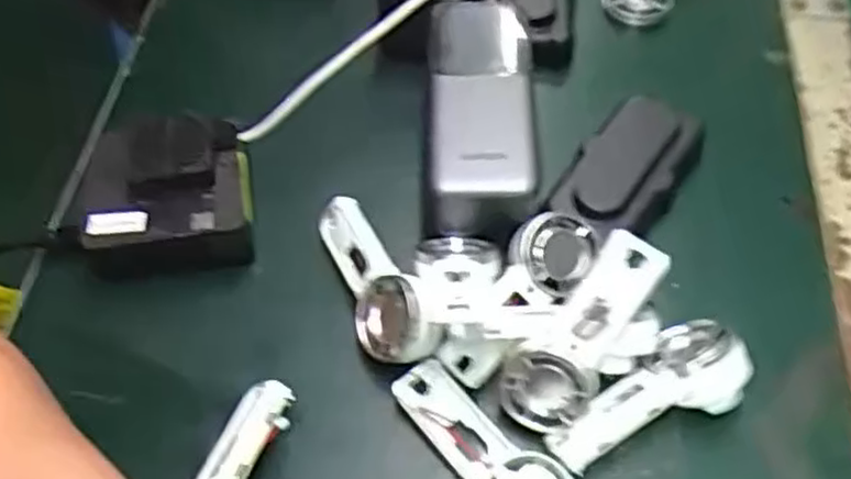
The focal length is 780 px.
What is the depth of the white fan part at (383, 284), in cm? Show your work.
Edge pixels: (330, 200), (417, 361)
Real span ≈ 8.7 cm
Span in the image = √((417 − 330)² + (361 − 200)²) = 183 px
Depth = focal length × real span ÷ span in the image = 780 × 8.7 ÷ 183 = 37.1 cm
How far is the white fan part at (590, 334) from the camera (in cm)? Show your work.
Edge pixels: (657, 248), (516, 422)
Real span ≈ 9.3 cm
Span in the image = √((657 − 516)² + (422 − 248)²) = 224 px
Depth = focal length × real span ÷ span in the image = 780 × 9.3 ÷ 224 = 32.4 cm
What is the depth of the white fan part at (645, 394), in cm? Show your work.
Edge pixels: (543, 439), (747, 351)
Real span ≈ 9.5 cm
Span in the image = √((747 − 543)² + (439 − 351)²) = 222 px
Depth = focal length × real span ÷ span in the image = 780 × 9.5 ÷ 222 = 33.4 cm
